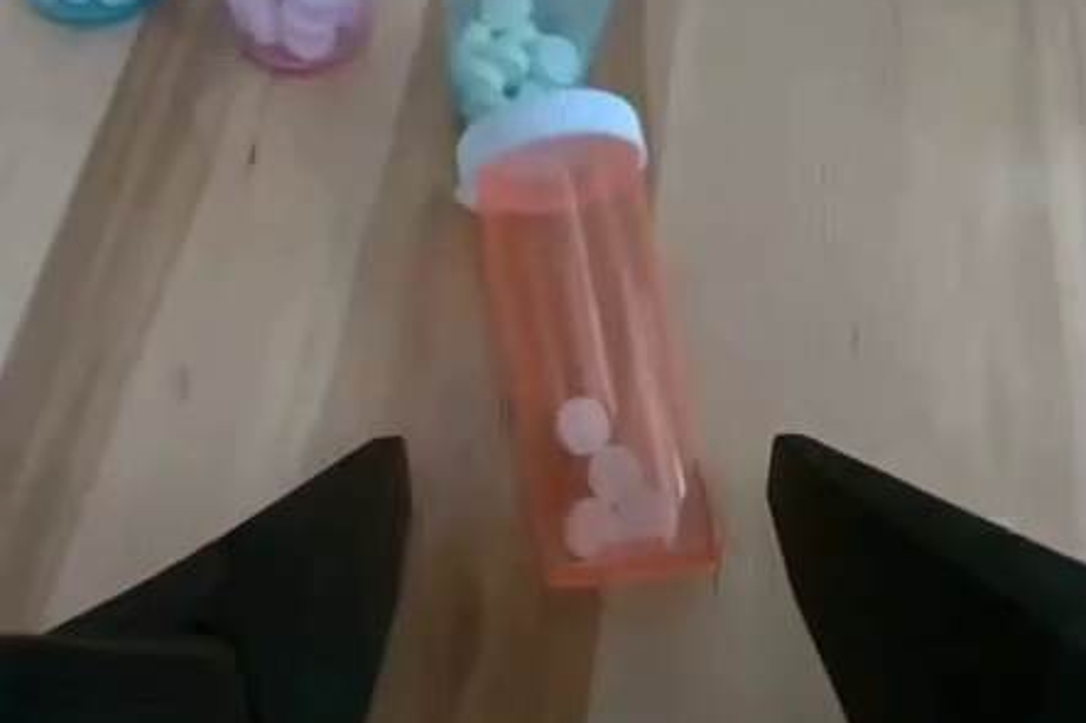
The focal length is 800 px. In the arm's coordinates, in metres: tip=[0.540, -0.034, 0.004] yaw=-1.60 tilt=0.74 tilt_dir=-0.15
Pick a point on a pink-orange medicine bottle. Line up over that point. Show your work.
Pink-orange medicine bottle: pixel (599, 381)
Spot straight below the gripper: (598, 470)
Error right in the picture: about 0.000 m
Error up in the picture: about 0.012 m
Picture right, in the arm's axes = (cos(yaw), sin(yaw)) = (cos(-1.60), sin(-1.60)) = (-0.029, -1.000)
Picture up, in the arm's axes = (-sin(yaw), cos(yaw)) = (1.000, -0.029)
Move = error right * picture right + error up * picture up = 0.000 * (-0.029, -1.000) + 0.012 * (1.000, -0.029) = (0.012, 0.000) m
Goal = tip + move = (0.540, -0.034) + (0.012, 0.000) = (0.552, -0.034) m
Length of the move = sqrt(0.012^2 + 0.000^2) = 0.012 m
Already lined up (within 0.02 m)? 0.012 < 0.02, so yes
